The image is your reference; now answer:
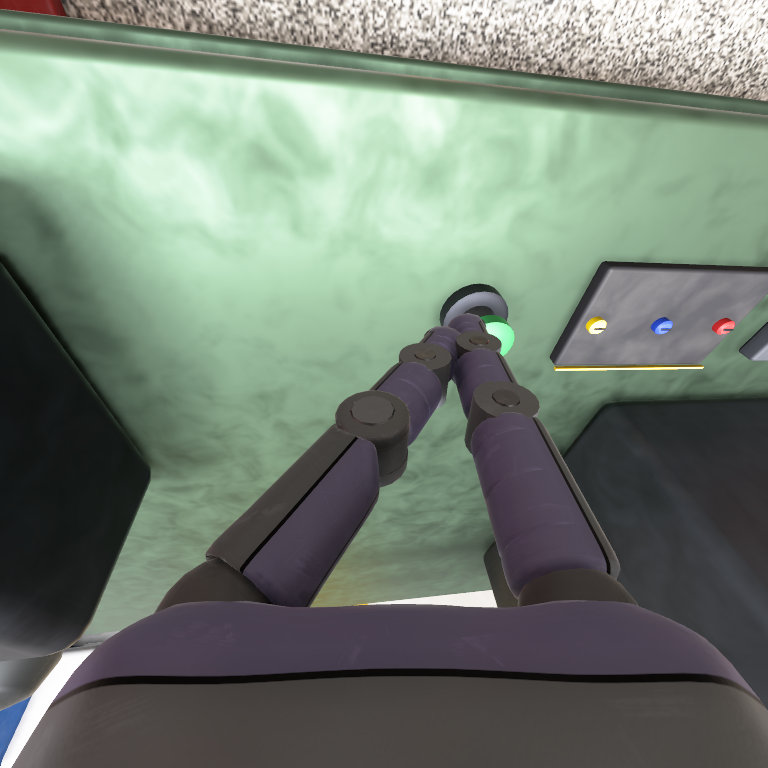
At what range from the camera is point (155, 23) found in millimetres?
776

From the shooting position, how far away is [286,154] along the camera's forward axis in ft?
0.890

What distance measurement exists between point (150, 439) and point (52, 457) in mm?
160

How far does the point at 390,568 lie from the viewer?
1.024 m

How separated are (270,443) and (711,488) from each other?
607 millimetres

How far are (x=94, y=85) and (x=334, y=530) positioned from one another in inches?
13.58

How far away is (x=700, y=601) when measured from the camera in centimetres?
39.6

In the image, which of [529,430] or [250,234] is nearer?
[529,430]

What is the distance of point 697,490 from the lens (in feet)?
1.395

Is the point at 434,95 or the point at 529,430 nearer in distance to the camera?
the point at 529,430

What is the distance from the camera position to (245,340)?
1.282 feet

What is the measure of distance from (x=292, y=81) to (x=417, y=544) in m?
0.946

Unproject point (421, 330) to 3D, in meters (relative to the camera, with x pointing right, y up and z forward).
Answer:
(0.046, 0.065, 0.409)

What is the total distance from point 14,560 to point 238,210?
362 millimetres

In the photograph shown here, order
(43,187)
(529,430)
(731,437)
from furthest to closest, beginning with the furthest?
(731,437) → (43,187) → (529,430)

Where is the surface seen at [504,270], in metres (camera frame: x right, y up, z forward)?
(0.131, 0.124, 0.366)

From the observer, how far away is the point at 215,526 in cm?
70.5

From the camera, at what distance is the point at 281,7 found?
0.781 metres

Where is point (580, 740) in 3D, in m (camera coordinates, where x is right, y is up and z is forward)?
(0.017, -0.031, 0.029)

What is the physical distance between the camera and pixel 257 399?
460 millimetres

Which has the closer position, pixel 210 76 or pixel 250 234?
pixel 210 76

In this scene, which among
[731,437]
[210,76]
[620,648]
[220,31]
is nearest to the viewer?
[620,648]

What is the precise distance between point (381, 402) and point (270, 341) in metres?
0.340
